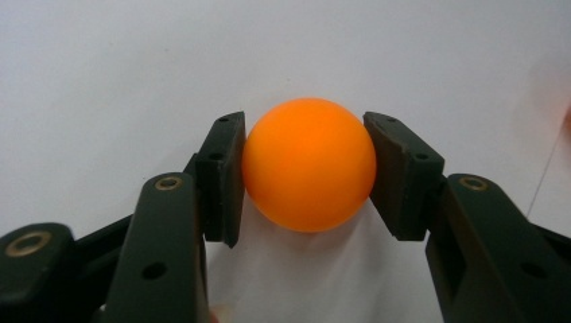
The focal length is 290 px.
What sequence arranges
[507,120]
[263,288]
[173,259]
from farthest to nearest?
[507,120] > [263,288] > [173,259]

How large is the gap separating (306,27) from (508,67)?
98mm

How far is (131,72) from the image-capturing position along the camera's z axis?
122 millimetres

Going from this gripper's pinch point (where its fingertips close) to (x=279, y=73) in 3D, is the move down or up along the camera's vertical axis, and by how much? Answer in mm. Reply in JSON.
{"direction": "up", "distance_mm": 34}

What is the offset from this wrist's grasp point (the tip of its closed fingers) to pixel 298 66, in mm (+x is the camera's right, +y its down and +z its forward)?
(1, -37, 22)

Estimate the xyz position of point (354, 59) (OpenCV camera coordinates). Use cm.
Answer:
(3.2, -4.6, 13.3)

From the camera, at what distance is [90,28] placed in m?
0.129

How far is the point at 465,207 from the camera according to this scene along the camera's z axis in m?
0.063

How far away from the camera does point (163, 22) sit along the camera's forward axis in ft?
0.435

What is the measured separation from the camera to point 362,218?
10.8cm

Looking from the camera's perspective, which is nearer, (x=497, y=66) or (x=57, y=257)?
(x=57, y=257)

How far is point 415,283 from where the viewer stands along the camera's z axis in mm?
101

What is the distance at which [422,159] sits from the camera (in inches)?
2.87

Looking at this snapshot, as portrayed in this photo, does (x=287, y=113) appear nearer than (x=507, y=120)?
Yes

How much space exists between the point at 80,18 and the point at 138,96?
0.051m

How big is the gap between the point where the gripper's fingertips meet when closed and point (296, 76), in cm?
3.8

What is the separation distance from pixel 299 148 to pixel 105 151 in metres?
0.081

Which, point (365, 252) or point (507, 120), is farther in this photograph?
point (507, 120)

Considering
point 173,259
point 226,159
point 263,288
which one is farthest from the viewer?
point 263,288

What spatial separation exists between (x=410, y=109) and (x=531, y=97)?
59mm

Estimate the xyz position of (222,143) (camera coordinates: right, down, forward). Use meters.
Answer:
(-0.018, -0.005, 0.082)

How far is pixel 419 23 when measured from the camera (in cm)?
14.3

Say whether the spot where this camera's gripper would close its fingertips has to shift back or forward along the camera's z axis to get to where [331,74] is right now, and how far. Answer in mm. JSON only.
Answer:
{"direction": "forward", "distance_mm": 21}

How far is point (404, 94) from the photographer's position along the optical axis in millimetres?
128

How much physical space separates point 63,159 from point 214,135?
0.214 feet

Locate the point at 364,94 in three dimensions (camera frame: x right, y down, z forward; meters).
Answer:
(0.034, -0.029, 0.126)

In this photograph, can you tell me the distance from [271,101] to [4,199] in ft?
0.334
